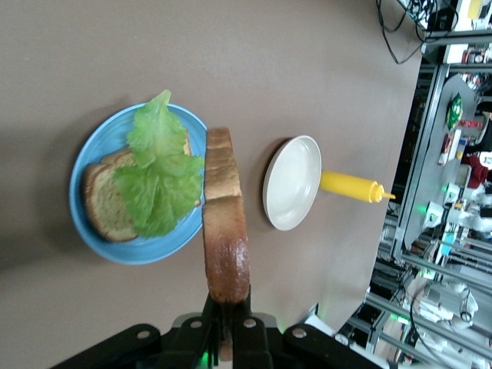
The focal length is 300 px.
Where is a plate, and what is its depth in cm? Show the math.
Location: (290, 184)
Endpoints: (276, 227), (306, 136)
Span in the image = √((306 - 276)² + (227 - 136)²) = 96 px
Physical span ≈ 19.8 cm
Depth = focal length · physical span / span in the image = 300 · 19.8 / 96 = 61.9 cm
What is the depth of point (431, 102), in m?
1.733
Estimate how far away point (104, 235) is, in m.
0.334
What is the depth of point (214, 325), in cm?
12.4
